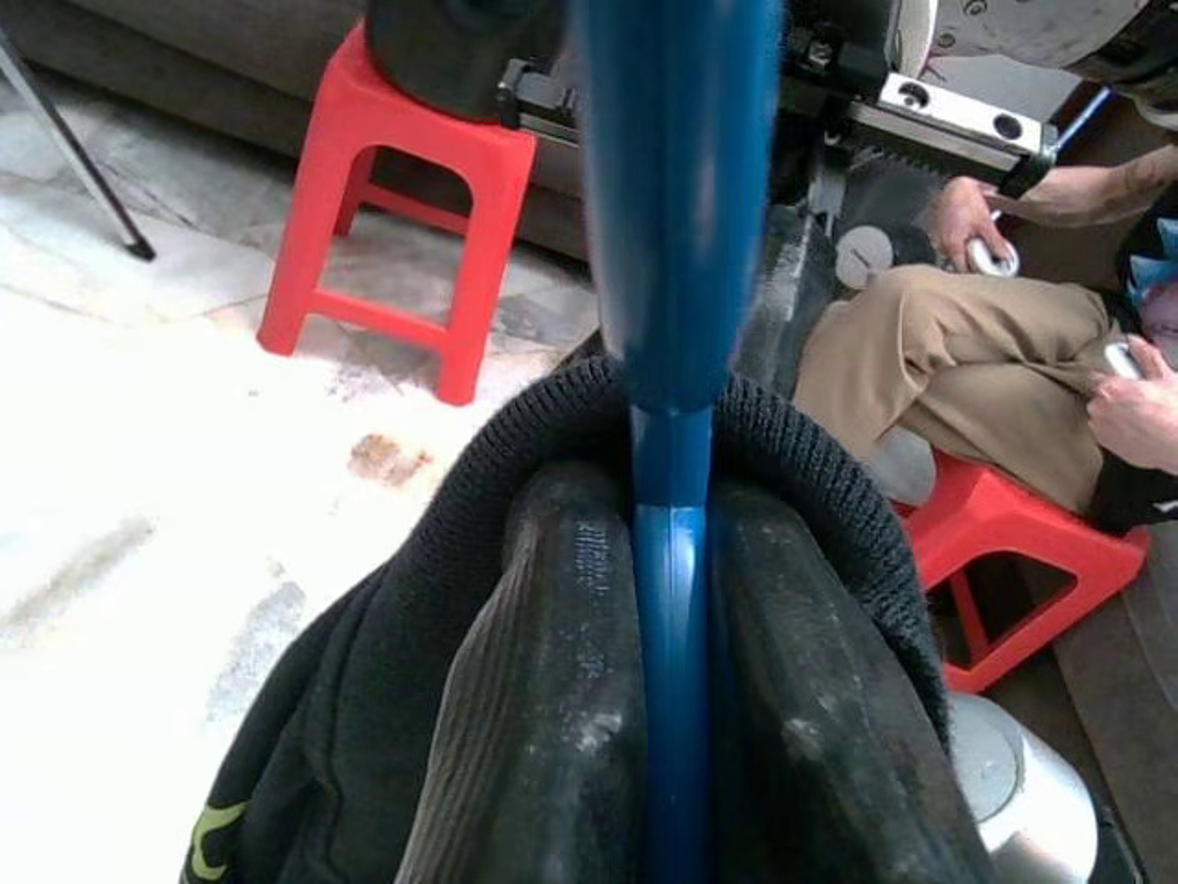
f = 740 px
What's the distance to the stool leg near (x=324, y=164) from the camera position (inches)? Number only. 38.2
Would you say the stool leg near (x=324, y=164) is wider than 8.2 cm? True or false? False.
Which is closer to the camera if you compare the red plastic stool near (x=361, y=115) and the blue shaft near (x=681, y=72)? blue shaft
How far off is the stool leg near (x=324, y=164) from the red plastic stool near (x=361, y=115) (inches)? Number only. 3.4
